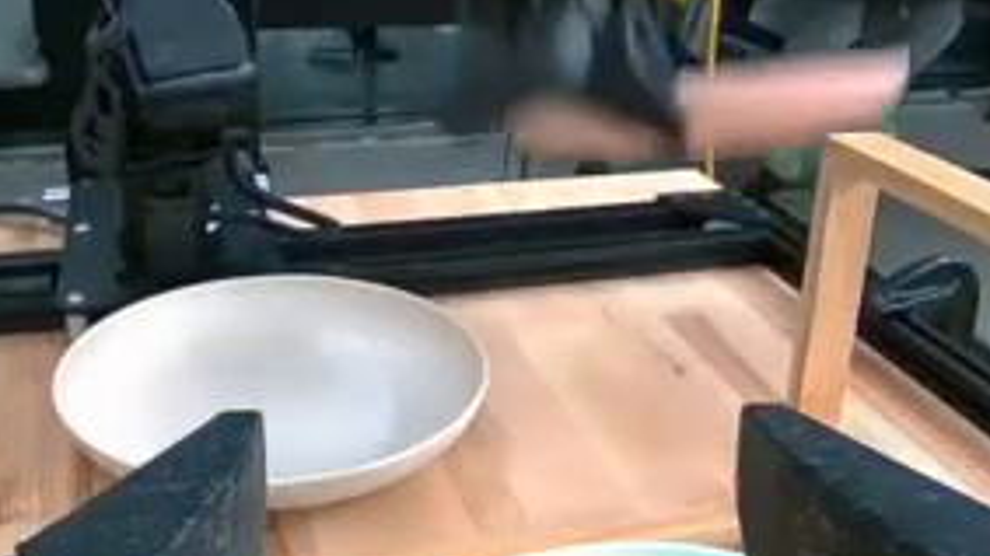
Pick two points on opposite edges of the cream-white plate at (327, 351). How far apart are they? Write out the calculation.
Actual span ≈ 18.9 cm
Opposite edges: (54, 393), (484, 393)
Span in the image = 484 − 54 = 430 px
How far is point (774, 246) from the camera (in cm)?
70.3
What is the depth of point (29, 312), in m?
0.615
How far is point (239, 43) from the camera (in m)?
0.596
